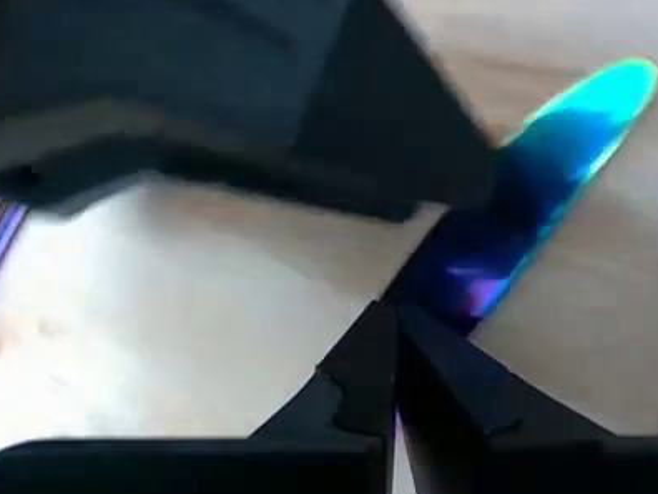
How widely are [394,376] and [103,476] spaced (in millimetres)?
45

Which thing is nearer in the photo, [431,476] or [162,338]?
[431,476]

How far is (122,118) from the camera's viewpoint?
0.063 metres

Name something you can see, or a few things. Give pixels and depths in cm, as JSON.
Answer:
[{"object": "handle", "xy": [459, 286], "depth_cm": 10.7}]

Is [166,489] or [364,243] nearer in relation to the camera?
[166,489]

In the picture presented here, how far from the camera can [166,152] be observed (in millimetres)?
113

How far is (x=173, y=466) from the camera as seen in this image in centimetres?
3.4

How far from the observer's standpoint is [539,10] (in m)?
0.104

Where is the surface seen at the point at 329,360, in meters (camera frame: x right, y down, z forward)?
(0.000, 0.016, 0.077)

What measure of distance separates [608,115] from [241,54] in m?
0.066

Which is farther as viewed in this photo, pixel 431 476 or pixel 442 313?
pixel 442 313

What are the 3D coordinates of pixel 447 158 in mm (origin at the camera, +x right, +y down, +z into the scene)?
(20, -15, 88)

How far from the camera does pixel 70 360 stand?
188 millimetres

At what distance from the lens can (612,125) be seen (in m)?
0.092

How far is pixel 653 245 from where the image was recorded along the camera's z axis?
0.293 feet

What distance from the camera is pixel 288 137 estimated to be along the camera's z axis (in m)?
0.071

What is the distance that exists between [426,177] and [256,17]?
0.035m

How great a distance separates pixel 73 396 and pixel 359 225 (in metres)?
0.124
